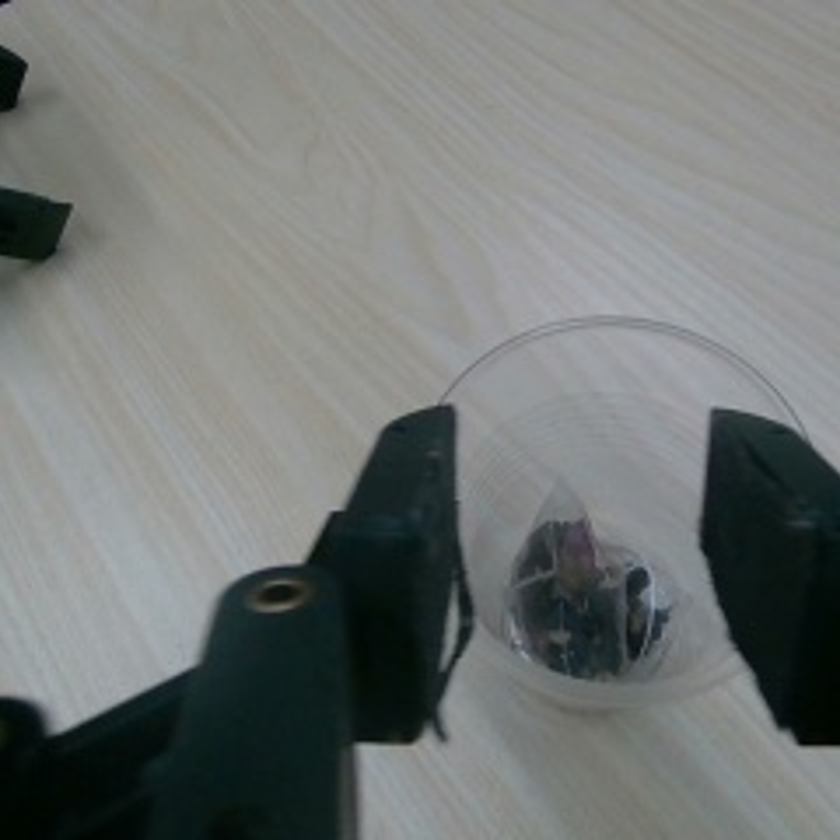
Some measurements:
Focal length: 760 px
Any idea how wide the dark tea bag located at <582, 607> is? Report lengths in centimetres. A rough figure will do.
About 5 centimetres
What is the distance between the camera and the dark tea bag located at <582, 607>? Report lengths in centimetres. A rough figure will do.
About 21 centimetres
